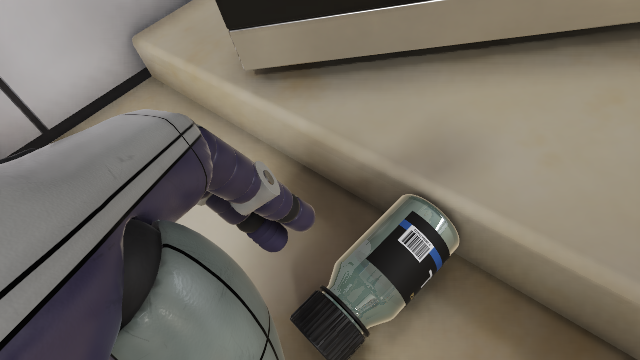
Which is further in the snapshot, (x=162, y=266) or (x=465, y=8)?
(x=465, y=8)

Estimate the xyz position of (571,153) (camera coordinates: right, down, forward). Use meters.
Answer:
(0.139, -0.015, 0.238)

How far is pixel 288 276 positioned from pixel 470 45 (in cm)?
21.6

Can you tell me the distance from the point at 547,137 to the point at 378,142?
0.098m

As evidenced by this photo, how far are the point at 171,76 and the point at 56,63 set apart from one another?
114mm

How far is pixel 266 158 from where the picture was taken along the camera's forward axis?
0.367 meters

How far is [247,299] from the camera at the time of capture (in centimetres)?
8.8

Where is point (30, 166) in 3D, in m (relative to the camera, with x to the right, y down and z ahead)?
(-0.049, -0.002, 0.073)

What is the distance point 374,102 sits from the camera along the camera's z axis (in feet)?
1.002

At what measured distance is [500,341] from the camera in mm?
229

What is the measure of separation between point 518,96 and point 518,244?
10.8 centimetres

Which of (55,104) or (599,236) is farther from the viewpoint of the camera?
(55,104)

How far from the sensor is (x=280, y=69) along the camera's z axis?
36.2cm

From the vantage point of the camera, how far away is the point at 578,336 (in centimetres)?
22.2

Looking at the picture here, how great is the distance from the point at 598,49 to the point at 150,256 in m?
0.320

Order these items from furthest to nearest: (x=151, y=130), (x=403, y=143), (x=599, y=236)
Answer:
(x=403, y=143)
(x=599, y=236)
(x=151, y=130)

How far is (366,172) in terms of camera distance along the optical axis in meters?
0.283

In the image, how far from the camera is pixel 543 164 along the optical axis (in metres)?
0.237

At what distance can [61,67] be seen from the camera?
0.445m

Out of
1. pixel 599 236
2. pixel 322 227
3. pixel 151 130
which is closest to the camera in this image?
pixel 151 130

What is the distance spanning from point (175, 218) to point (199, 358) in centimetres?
3.8

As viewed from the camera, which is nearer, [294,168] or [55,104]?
[294,168]

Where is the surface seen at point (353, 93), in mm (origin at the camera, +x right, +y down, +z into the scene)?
(25, -64, 318)
